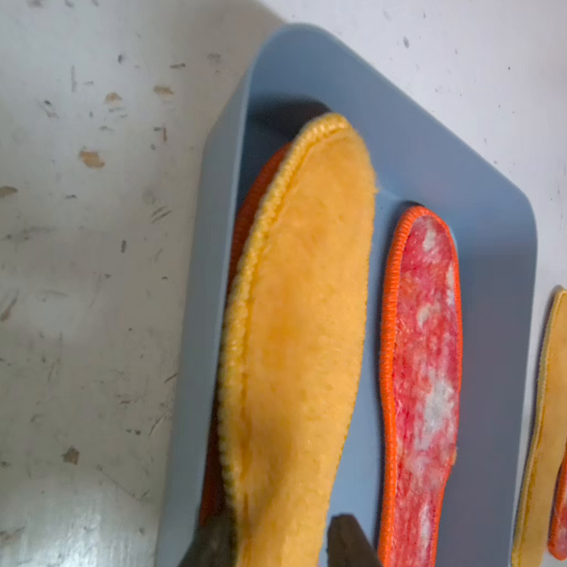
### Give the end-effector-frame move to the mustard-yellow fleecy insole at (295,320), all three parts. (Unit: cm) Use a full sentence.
The arm brings its fingertips to the mustard-yellow fleecy insole at (295,320) by translating the gripper 0.4 cm to the right, 4.4 cm up and 2.6 cm forward.

